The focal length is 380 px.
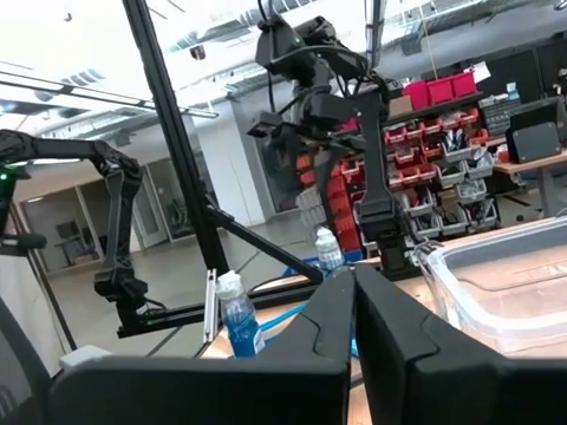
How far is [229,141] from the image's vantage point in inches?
208.72

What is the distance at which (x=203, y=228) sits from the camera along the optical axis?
0.801 m

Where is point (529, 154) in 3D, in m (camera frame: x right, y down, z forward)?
(1.403, -0.334, 2.069)

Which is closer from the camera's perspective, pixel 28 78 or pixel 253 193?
pixel 28 78

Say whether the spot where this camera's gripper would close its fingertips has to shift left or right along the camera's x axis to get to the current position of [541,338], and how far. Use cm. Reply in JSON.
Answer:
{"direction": "right", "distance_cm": 13.5}

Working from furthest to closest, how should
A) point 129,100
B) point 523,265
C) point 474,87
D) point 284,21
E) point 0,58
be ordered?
1. point 129,100
2. point 0,58
3. point 474,87
4. point 284,21
5. point 523,265

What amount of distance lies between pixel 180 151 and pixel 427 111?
1795 millimetres

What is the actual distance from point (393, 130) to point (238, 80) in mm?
3309

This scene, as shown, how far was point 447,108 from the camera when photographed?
2146 millimetres

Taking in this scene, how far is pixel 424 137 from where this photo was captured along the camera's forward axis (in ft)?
7.347

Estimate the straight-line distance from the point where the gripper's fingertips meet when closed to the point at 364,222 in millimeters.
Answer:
642

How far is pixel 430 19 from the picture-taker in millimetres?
4453

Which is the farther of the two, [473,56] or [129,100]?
[129,100]

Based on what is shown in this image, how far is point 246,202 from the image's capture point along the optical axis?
17.439 feet

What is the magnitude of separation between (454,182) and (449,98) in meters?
0.485

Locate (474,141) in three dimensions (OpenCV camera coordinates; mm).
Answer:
(1128, -423, 2178)

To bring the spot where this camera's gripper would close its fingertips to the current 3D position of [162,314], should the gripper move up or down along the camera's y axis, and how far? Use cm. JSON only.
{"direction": "down", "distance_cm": 21.9}

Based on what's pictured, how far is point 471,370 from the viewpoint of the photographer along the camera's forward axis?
0.042 meters

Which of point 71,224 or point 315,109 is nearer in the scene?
point 315,109

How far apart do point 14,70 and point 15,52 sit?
260mm

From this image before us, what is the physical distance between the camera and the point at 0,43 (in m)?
3.514

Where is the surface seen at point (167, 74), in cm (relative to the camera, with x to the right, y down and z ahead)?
(-23.2, -27.6, 78.4)

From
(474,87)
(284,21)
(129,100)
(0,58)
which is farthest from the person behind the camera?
(129,100)

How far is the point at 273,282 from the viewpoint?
0.928 meters

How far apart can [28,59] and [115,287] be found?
392.6cm

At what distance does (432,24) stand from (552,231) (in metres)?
4.926

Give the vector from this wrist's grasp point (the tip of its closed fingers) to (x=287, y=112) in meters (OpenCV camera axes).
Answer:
(-0.012, -0.163, 0.445)
